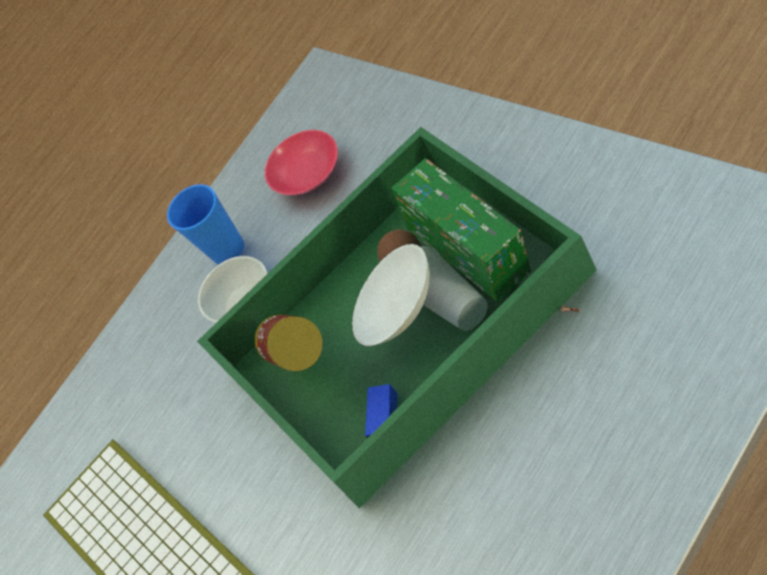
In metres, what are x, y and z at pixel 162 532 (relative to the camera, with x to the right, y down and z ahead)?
(-0.267, 0.296, 1.551)

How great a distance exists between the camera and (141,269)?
2.80 m

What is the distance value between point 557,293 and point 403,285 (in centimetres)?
18.8

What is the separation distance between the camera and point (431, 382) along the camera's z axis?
4.752 feet

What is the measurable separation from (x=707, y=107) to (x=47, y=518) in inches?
58.11

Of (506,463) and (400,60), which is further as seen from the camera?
(400,60)

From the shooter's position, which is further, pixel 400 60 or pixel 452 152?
pixel 400 60

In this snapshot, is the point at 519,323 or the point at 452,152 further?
the point at 452,152

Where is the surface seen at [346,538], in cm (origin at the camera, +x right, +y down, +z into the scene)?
(-4.2, 28.8, 147.1)

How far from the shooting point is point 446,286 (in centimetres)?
153.0

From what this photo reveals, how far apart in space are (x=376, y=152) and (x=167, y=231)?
1.16 meters

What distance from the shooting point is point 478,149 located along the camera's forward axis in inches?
67.24

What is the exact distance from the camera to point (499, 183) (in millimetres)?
1565

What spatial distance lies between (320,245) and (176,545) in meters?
0.42

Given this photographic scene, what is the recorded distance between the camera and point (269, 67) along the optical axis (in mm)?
2995

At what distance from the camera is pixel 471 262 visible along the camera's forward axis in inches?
58.95

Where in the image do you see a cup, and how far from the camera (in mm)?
(452, 294), 1521 mm

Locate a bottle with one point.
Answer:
(289, 342)

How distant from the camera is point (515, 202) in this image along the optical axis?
1548 millimetres
